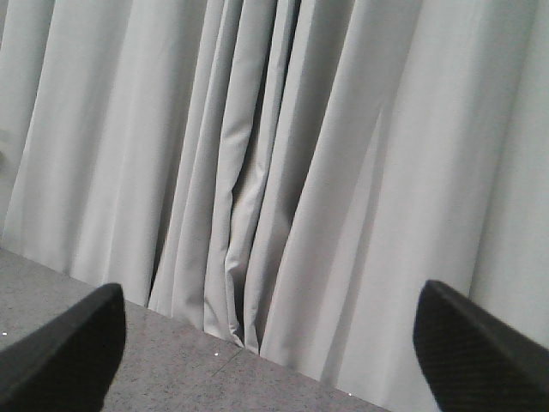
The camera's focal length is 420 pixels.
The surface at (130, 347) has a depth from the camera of 25.0 inches.
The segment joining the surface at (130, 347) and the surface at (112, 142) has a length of 15.5 inches.
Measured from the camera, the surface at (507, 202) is 23.1 inches away.
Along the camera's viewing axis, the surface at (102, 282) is 32.1 inches out.
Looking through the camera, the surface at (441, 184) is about 23.1 inches away.
